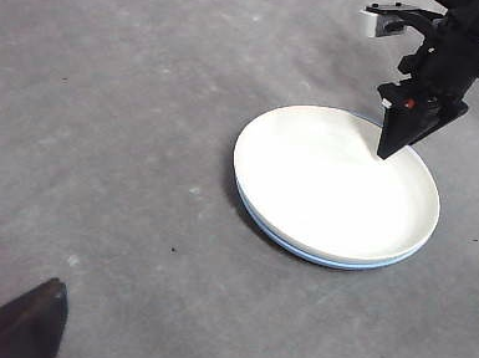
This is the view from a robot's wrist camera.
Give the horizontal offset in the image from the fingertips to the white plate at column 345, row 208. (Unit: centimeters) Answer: Right by 6.3 centimeters
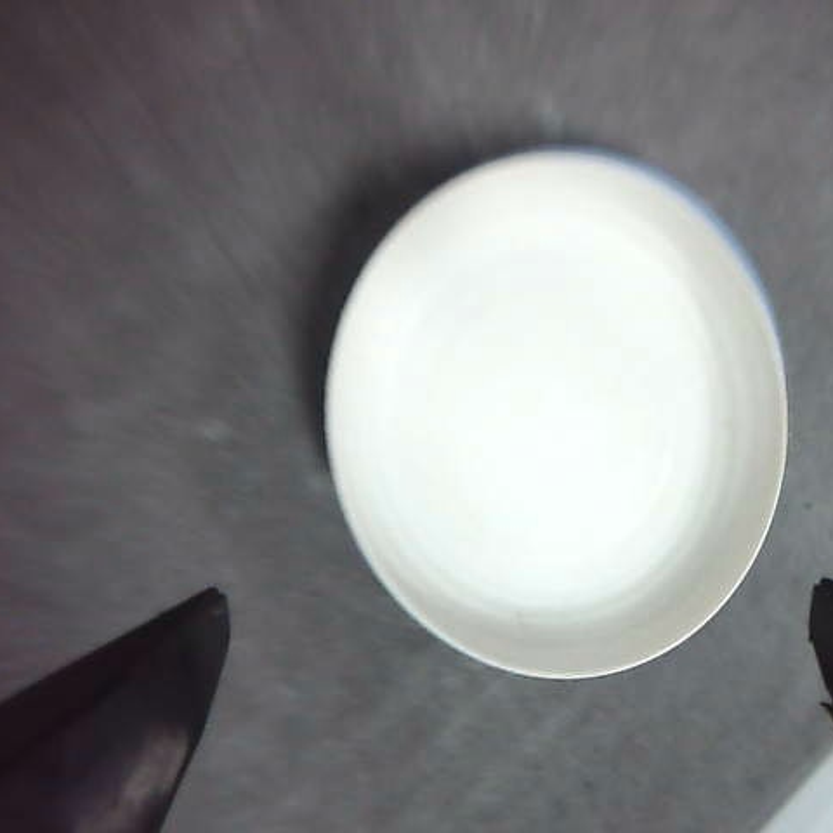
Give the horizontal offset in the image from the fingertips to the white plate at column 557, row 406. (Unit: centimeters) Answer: Right by 1.4 centimeters
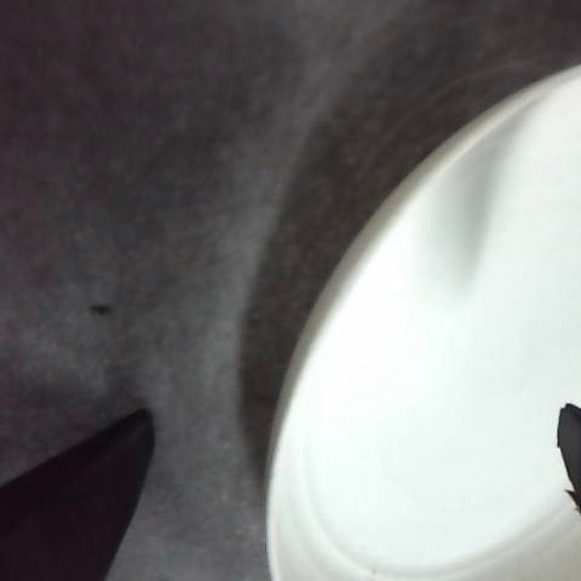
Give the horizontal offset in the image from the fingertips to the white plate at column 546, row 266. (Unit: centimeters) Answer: Right by 5.7 centimeters
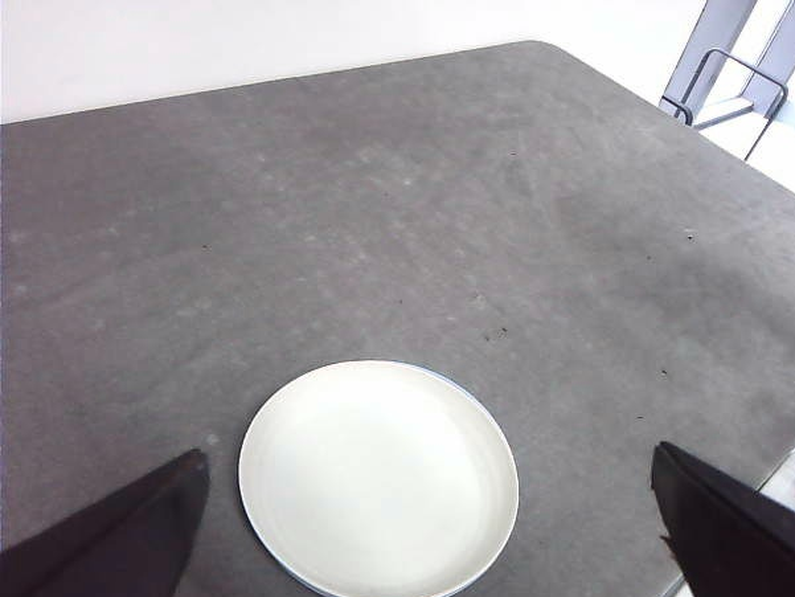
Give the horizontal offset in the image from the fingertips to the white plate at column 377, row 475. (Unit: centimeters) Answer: Left by 4.4 centimeters
